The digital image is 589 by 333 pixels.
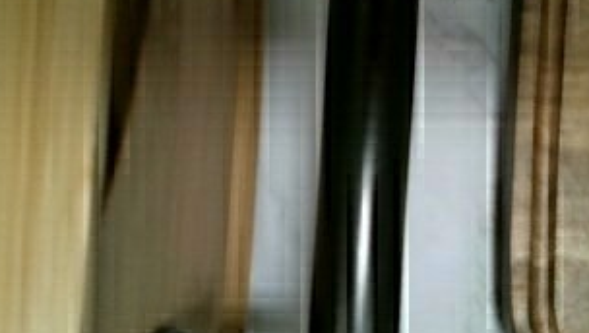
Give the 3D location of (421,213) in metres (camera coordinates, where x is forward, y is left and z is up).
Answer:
(0.219, -0.047, -0.018)

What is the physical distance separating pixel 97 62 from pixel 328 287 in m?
0.069

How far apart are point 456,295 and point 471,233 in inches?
0.92

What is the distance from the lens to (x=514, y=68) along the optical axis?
204 millimetres

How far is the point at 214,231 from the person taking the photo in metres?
0.188

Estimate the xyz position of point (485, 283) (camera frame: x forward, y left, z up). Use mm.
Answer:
(216, -70, -43)

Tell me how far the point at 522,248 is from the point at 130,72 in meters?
0.145

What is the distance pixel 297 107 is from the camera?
0.224 m

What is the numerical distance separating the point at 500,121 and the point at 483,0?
0.045 metres

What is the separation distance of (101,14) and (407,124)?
69 millimetres

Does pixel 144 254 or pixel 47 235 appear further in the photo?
pixel 144 254

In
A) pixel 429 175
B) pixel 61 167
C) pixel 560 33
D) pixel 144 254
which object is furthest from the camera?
pixel 429 175

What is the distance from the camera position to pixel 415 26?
5.38 inches

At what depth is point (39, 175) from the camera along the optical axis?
0.333 feet

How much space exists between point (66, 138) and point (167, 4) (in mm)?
44

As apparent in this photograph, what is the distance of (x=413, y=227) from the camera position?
0.220 metres

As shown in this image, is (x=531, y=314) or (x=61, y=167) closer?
(x=61, y=167)

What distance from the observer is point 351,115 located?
0.133 metres

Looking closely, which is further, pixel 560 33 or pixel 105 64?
pixel 560 33

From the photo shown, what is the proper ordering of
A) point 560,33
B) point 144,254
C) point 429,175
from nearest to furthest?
point 144,254 → point 560,33 → point 429,175

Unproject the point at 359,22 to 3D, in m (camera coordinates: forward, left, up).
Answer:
(0.132, -0.014, 0.032)

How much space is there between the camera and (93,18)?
0.100 meters

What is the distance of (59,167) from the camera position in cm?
10.1
